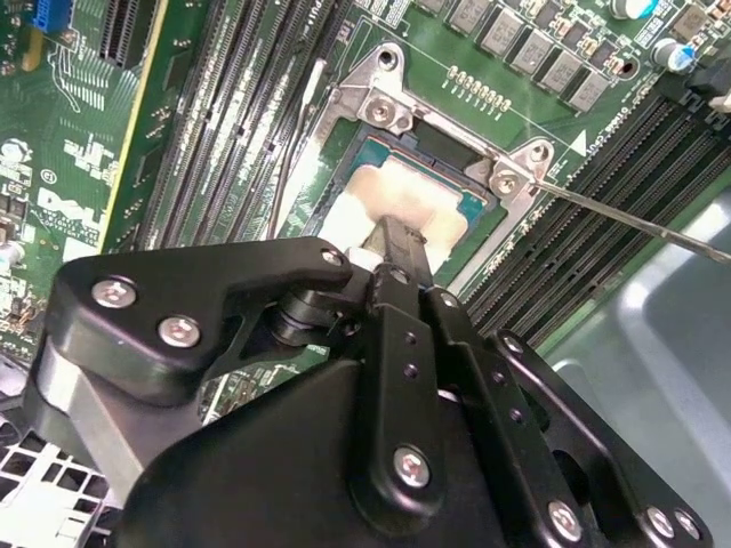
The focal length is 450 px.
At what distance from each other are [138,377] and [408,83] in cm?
11.0

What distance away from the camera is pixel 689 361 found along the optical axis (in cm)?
14.3

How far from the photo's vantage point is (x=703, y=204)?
154mm

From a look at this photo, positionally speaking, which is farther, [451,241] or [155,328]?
[451,241]

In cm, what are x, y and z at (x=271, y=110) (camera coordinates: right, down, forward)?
(-2.9, -5.0, 13.9)

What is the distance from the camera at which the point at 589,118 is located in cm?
13.9

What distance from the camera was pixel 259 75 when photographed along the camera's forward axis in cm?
13.3

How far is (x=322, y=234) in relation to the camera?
6.17 inches

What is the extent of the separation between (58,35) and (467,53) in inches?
4.66

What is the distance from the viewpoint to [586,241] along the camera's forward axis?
16.3 cm

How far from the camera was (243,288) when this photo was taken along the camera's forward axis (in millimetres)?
87

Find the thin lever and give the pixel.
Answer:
(640, 223)

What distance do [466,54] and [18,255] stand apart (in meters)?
0.18

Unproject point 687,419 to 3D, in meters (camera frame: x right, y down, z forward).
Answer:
(0.097, 0.045, 0.135)

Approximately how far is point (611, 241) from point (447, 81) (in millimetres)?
83

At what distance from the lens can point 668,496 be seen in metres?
0.09

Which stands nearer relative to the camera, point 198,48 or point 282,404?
point 282,404

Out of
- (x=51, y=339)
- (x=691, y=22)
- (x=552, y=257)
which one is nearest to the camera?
(x=51, y=339)
